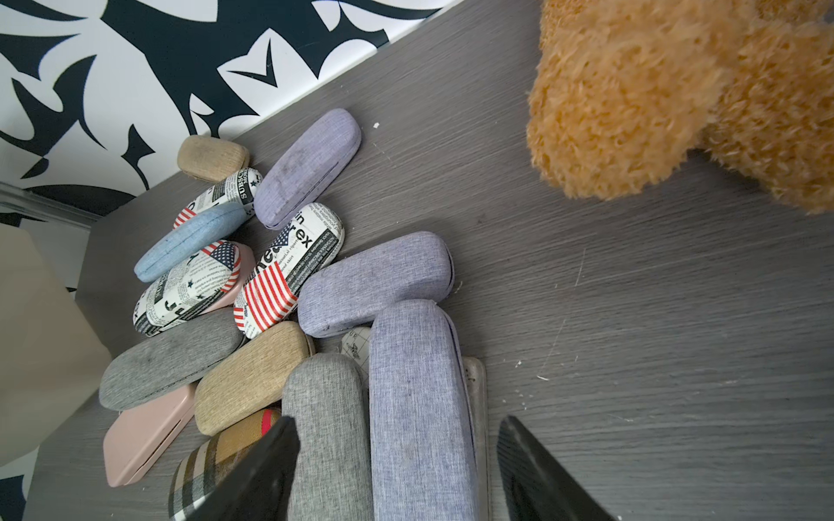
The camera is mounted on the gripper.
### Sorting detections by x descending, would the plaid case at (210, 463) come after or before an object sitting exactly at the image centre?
after

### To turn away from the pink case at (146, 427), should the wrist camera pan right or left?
right

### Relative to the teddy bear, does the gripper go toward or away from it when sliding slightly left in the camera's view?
away from

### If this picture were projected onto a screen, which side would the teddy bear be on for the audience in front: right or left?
right

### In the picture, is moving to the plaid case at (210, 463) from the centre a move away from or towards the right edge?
away from

